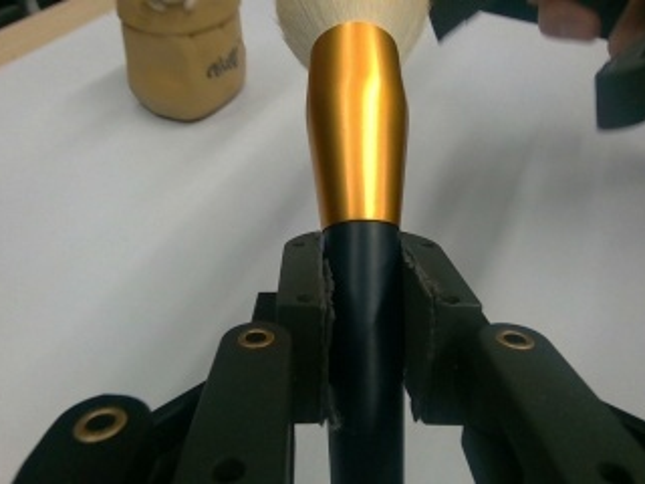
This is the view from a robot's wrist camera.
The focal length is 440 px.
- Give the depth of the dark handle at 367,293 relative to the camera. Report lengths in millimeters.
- About 82mm from the camera.
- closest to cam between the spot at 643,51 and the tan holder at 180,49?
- The spot at 643,51 is nearer.
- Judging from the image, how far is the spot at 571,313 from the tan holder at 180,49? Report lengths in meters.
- It comes to 0.266m.
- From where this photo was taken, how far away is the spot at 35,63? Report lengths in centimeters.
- Maybe 33.9cm.
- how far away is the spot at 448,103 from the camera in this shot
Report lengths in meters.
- The camera is 0.331m from the spot at 448,103.
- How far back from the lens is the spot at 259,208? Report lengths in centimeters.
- Its depth is about 25.4cm.
